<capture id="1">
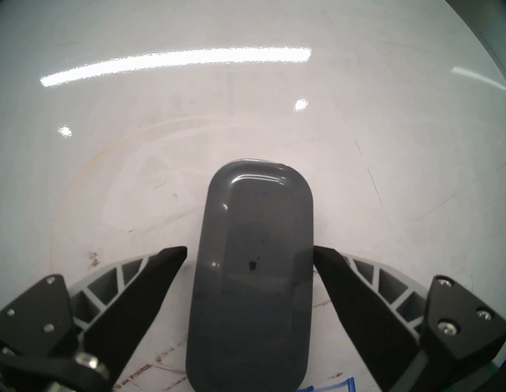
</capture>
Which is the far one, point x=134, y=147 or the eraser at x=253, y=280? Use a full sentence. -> Comparing how far point x=134, y=147 and the eraser at x=253, y=280 are from the camera, the farther is point x=134, y=147.
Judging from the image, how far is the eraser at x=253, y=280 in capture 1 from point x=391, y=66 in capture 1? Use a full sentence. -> The distance of the eraser at x=253, y=280 in capture 1 from point x=391, y=66 in capture 1 is about 253 millimeters.
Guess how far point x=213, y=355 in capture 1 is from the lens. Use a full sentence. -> The distance between the lens and point x=213, y=355 in capture 1 is 88 millimeters.
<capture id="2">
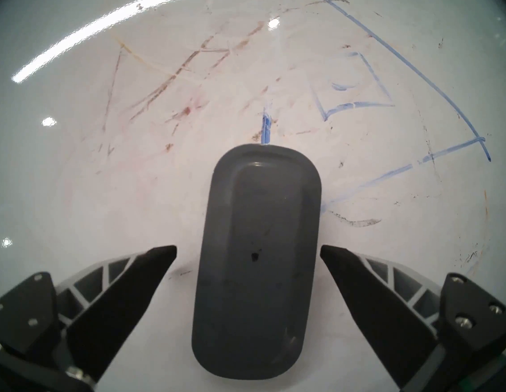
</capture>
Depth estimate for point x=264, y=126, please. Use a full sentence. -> Point x=264, y=126 lies at roughly 135 millimeters from the camera.
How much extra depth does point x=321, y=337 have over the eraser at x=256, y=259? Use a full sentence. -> The depth gap between the eraser at x=256, y=259 and the farther point x=321, y=337 is 39 millimeters.
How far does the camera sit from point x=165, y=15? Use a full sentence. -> The range from the camera to point x=165, y=15 is 134 millimeters.
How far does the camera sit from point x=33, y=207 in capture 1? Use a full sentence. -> Point x=33, y=207 in capture 1 lies at roughly 117 millimeters from the camera.
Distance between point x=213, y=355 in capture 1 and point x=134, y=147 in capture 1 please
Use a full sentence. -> In the real scene, point x=213, y=355 in capture 1 and point x=134, y=147 in capture 1 are separated by 132 millimeters, point to point.
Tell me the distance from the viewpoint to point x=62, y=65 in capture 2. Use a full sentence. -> The distance from the camera to point x=62, y=65 in capture 2 is 123 millimeters.
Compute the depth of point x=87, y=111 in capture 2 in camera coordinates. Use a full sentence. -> The z-distance from the camera to point x=87, y=111 in capture 2 is 124 millimeters.
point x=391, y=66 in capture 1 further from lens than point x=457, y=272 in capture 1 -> yep
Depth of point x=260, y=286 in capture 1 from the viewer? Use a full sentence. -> The distance between the lens and point x=260, y=286 in capture 1 is 96 millimeters.
